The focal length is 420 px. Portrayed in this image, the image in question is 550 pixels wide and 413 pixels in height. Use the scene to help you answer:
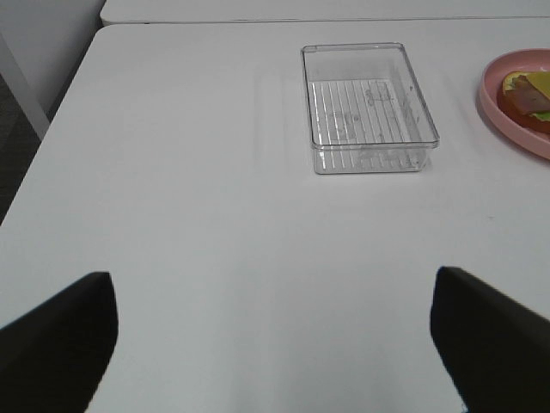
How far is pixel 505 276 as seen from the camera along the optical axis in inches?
15.43

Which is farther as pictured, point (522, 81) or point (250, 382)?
point (522, 81)

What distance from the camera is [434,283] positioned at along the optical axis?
0.388m

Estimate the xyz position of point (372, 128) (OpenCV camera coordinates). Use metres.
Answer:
(0.123, -0.073, 0.525)

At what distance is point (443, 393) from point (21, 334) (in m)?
0.328

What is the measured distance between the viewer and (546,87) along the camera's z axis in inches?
20.44

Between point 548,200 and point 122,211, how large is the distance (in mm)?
447

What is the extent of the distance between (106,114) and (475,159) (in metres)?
0.452

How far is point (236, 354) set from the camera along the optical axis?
347 mm

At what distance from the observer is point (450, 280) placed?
110mm

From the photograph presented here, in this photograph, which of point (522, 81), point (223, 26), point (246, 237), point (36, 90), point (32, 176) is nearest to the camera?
point (246, 237)

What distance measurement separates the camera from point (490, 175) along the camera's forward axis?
1.551 feet

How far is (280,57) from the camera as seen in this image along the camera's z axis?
0.627m

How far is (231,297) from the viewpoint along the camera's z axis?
380 mm

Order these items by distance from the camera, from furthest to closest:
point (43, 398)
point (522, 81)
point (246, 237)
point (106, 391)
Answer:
point (522, 81) → point (246, 237) → point (106, 391) → point (43, 398)

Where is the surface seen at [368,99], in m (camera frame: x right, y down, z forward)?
(0.125, -0.117, 0.563)

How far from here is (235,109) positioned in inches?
21.63

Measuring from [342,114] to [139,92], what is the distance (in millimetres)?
272

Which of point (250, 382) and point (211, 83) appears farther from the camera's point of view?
point (211, 83)

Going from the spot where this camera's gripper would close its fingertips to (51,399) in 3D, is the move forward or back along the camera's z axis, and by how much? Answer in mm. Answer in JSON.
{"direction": "back", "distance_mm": 33}

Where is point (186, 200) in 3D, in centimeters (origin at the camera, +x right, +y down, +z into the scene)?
(-9.3, 1.3, 45.4)

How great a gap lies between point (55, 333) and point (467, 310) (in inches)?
3.65

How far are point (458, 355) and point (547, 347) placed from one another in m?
0.033

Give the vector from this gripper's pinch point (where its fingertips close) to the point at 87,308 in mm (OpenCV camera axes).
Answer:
(-44, -3, -19)

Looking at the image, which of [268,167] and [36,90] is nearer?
[268,167]

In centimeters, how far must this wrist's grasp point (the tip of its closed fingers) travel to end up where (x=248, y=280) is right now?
27.6

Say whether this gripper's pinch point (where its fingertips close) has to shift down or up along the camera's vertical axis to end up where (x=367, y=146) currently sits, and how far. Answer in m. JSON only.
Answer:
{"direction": "up", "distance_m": 0.074}
